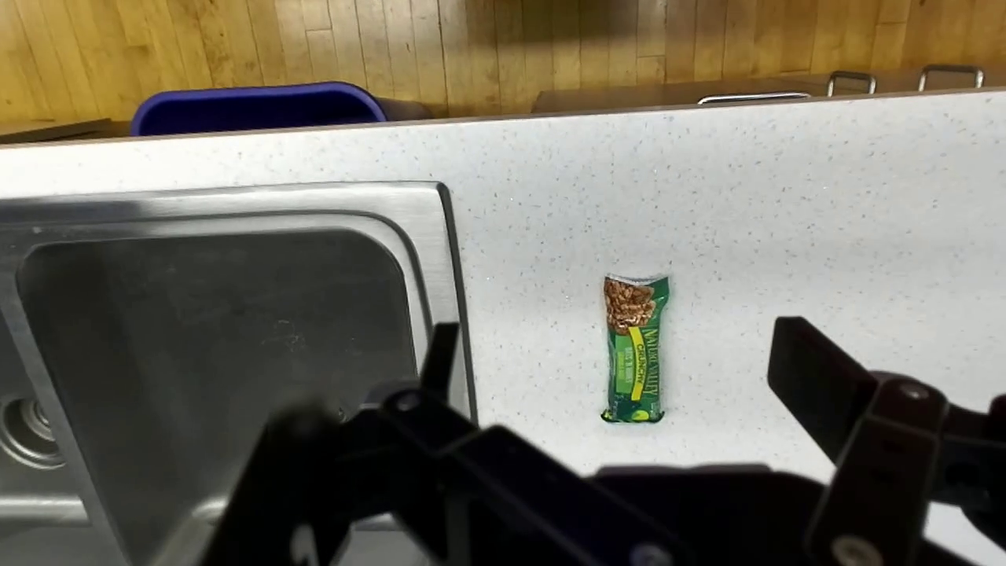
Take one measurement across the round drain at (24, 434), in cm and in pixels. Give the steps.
Real size ≈ 9.4 cm
Edge pixels: (11, 400), (37, 468)
Size in pixels = √((37 − 11)² + (468 − 400)²) = 73 px
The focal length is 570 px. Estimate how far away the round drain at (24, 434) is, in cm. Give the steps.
Distance = focal length × real size / size in pixels = 570 × 9.4 / 73 = 73.4 cm
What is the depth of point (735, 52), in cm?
117.7
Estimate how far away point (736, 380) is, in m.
0.48
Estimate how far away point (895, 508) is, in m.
0.08
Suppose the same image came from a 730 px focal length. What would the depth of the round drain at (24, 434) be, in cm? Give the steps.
Distance = focal length × real size / size in pixels = 730 × 9.4 / 73 = 94.0 cm
